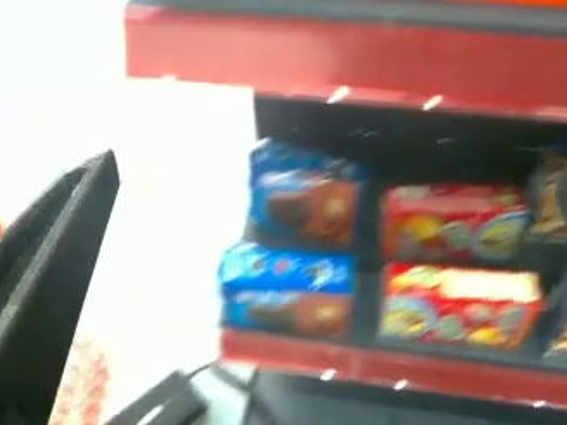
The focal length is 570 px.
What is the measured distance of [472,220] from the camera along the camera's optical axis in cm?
54.8

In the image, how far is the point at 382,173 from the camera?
0.591 m

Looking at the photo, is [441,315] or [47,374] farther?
[441,315]

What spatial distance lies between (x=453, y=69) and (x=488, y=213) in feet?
0.984

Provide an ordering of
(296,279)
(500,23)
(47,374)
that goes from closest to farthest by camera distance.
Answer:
(47,374)
(500,23)
(296,279)

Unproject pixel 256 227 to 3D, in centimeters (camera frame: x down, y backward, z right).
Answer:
(1.6, -60.9, -2.8)

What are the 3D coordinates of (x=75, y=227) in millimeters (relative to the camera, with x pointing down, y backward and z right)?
(3, -103, -37)

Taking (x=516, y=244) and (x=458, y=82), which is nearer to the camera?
(x=458, y=82)

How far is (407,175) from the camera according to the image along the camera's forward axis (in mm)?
583

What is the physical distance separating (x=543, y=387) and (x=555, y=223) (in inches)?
6.56

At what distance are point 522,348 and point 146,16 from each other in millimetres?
467

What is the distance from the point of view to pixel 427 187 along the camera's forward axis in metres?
0.567

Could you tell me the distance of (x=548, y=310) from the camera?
1.762 feet

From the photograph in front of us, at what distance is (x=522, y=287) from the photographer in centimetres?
51.5

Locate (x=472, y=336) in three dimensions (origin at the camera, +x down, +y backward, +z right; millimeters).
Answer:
(120, -545, 184)

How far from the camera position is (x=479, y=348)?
550 mm

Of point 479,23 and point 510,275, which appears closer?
point 479,23

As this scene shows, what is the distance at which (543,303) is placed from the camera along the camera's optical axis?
544mm

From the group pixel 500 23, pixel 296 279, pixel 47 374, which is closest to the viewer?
pixel 47 374

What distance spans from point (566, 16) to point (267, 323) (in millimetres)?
382

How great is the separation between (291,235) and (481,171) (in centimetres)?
20.9

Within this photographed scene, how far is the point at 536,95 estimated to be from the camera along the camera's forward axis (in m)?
0.275

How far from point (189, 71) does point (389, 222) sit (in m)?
0.329
